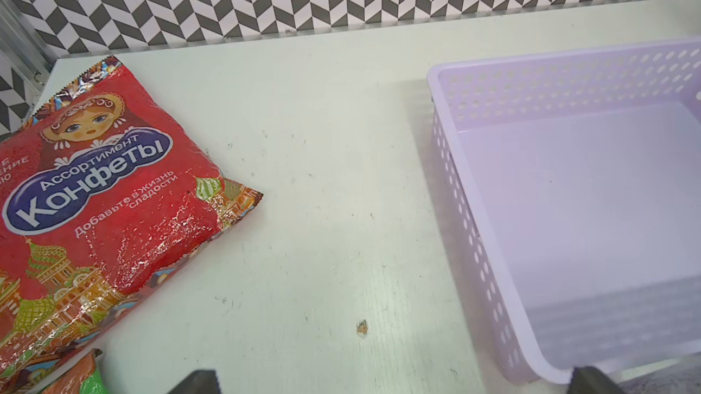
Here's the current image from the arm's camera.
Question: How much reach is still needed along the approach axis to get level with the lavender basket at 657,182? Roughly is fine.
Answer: 27 centimetres

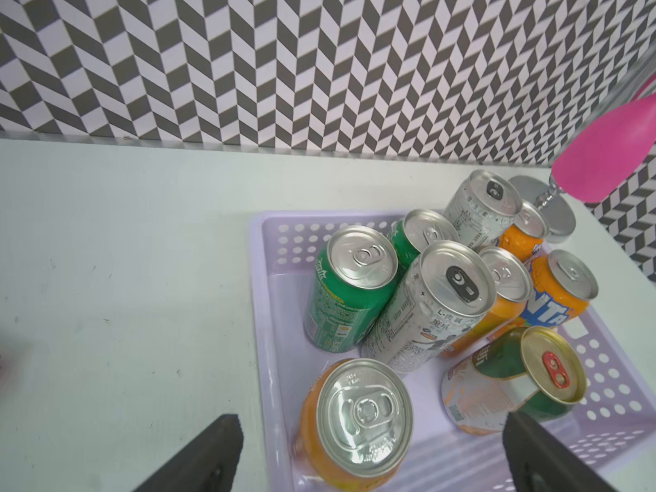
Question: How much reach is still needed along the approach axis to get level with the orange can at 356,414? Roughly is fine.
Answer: 4 centimetres

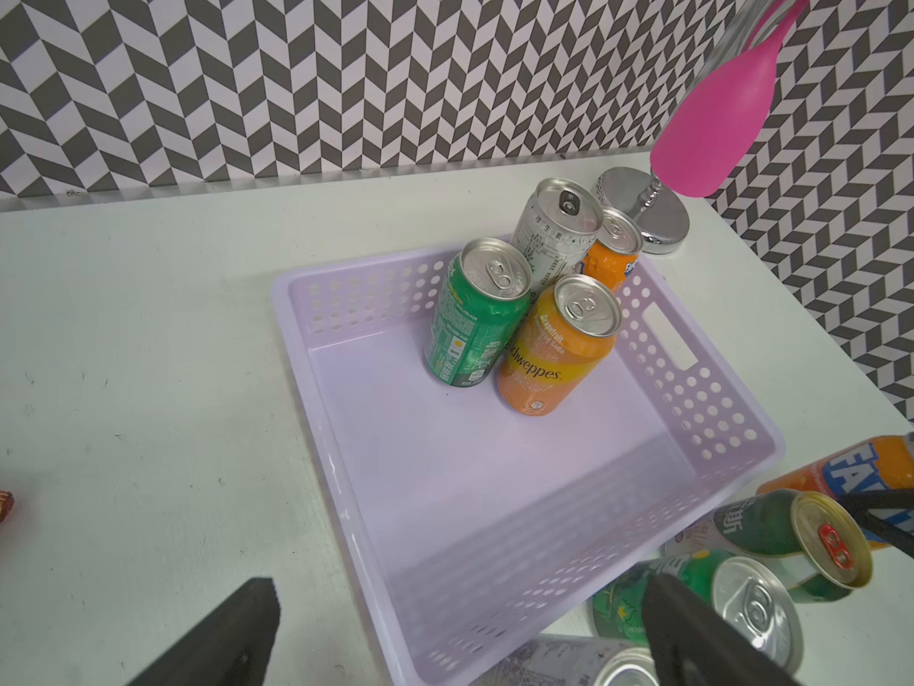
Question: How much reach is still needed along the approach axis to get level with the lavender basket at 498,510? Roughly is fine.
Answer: 17 centimetres

